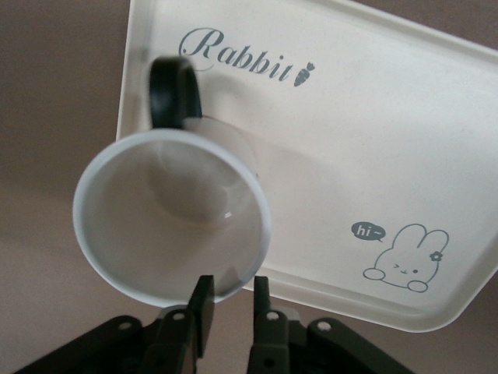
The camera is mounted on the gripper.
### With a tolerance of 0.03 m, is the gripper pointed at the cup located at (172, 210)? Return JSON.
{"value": false}

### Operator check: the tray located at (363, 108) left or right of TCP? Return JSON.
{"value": "right"}

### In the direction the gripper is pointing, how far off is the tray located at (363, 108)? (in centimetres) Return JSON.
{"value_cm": 4.6}

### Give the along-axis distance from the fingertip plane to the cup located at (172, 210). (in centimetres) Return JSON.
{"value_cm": 6.9}

